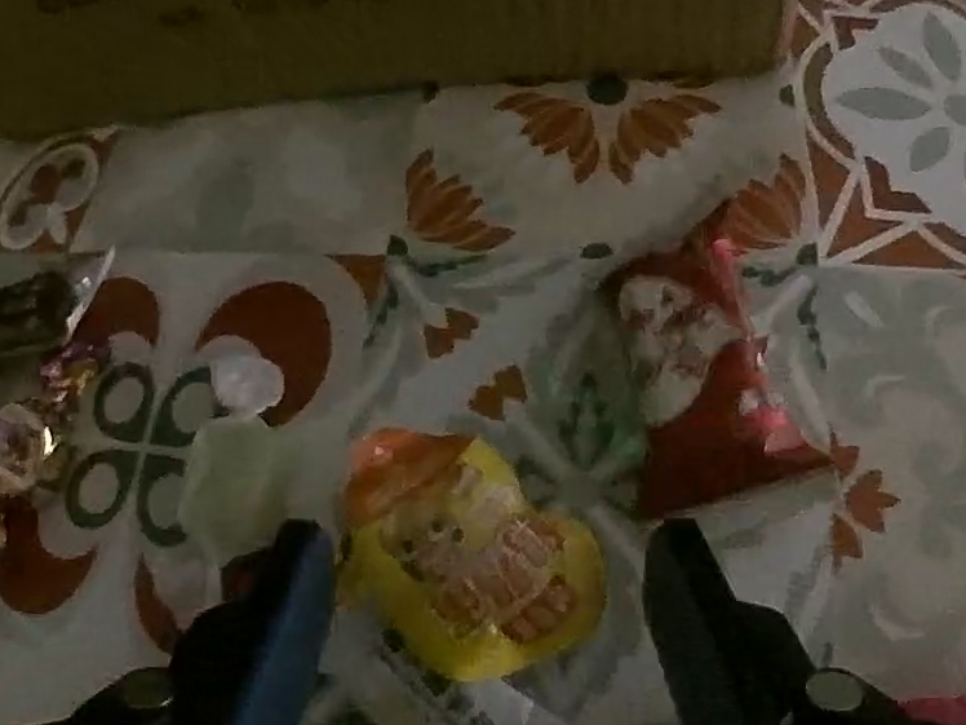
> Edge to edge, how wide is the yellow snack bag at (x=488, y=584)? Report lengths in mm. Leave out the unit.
30
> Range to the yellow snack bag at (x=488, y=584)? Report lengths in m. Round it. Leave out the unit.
0.12
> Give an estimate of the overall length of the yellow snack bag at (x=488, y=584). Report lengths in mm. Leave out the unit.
45
